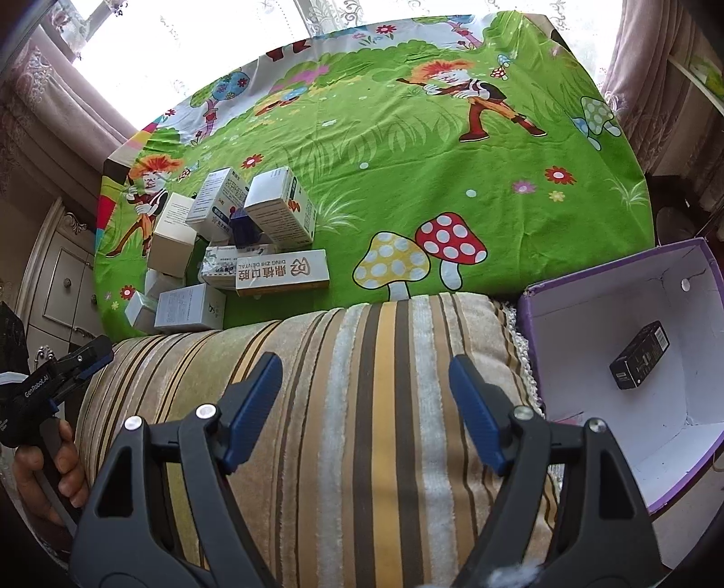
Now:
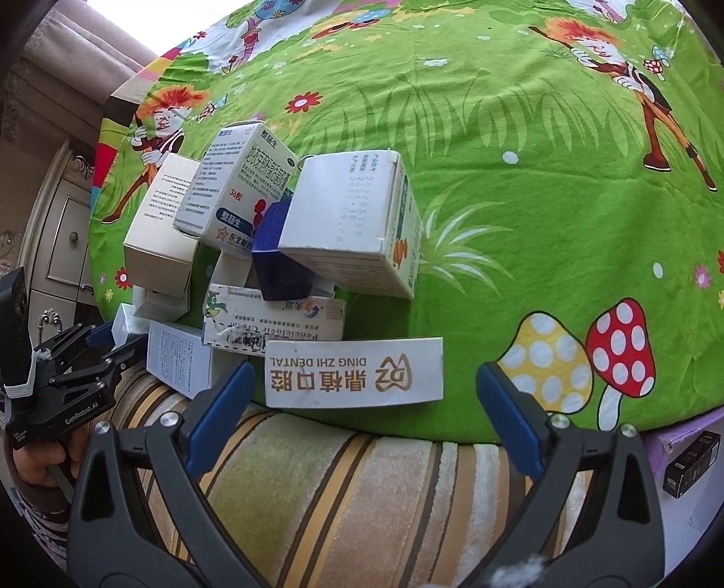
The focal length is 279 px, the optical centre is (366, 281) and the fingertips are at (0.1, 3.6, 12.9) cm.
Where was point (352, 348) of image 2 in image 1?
[278, 257]
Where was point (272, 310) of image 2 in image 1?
[240, 253]
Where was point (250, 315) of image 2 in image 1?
[229, 257]
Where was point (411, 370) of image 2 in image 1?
[309, 264]
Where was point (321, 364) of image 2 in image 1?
[263, 265]
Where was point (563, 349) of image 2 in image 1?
[399, 245]
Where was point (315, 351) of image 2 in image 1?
[260, 259]
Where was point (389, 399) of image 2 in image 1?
[298, 279]
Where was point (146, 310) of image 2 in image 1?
[155, 289]
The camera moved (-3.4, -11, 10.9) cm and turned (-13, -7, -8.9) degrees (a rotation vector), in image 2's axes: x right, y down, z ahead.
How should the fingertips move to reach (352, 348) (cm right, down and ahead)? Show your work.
In image 1: (278, 257)
Lens distortion: small
Without the rotation = (278, 257) rotated by (13, 7, 8.9) degrees = (321, 181)
Parallax in y = 181 − 348 = -167 px
Pixels from centre = 181 − 281 = -100 px
Depth = (focal length × move down − pixels from centre × move ahead) ÷ parallax = (279 × (-11) − (-100) × 10.9) ÷ (-167) = (-3069 − (-1090)) ÷ (-167) = -1979 ÷ (-167) = 11.9 cm
Right of the camera = (x − centre x) × depth ÷ focal length = (352 − 366) × 11.9 ÷ 279 = -0.6 cm
Down from the camera = (y − centre y) × depth ÷ focal length = (348 − 281) × 11.9 ÷ 279 = 2.9 cm
Offset = (right, down, depth) − fingertips = (-0.6, 2.9, 11.9) − (0.1, 3.6, 12.9) = (-0.7, -0.7, -1.0) cm
Would closing now pinch that exact spot? yes
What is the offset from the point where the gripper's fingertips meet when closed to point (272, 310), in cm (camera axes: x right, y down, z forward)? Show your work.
In image 1: (240, 253)
Lens distortion: small
Without the rotation = (240, 253) rotated by (13, 7, 8.9) degrees = (284, 172)
Parallax in y = 172 − 310 = -138 px
Pixels from centre = 172 − 281 = -109 px
Depth = (focal length × move down − pixels from centre × move ahead) ÷ parallax = (279 × (-11) − (-109) × 10.9) ÷ (-138) = (-3069 − (-1188.1)) ÷ (-138) = -1880.9 ÷ (-138) = 13.6 cm
Right of the camera ≈ -4.8 cm
Down from the camera ≈ 1.5 cm
Offset = (right, down, depth) − fingertips = (-4.8, 1.5, 13.6) − (0.1, 3.6, 12.9) = (-4.9, -2.1, 0.7) cm
Would closing now pinch that exact spot? no
